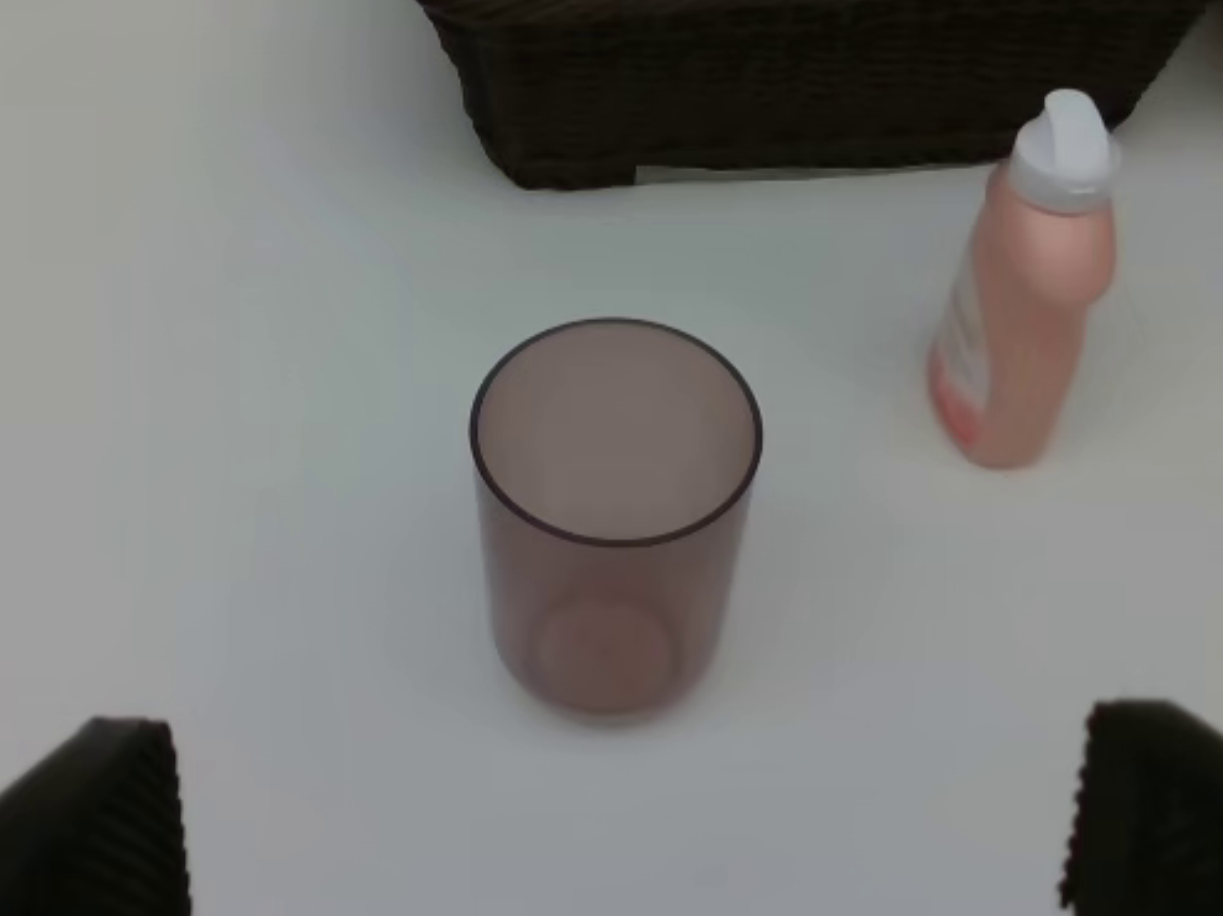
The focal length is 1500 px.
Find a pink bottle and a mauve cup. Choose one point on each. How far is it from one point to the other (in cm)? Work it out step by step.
Pink bottle: pixel (1043, 248), depth: about 41.3 cm
Mauve cup: pixel (617, 434), depth: about 40.0 cm
Offset in the image plane: about 12.7 cm
Depth offset = 41.3 - 40.0 = 1.3 cm
Straight-line distance = sqrt(offset in the image plane^2 + depth offset^2) = sqrt(12.7^2 + 1.3^2) = 12.8 cm
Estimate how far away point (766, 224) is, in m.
0.544
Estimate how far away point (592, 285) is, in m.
0.522
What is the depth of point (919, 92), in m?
0.528
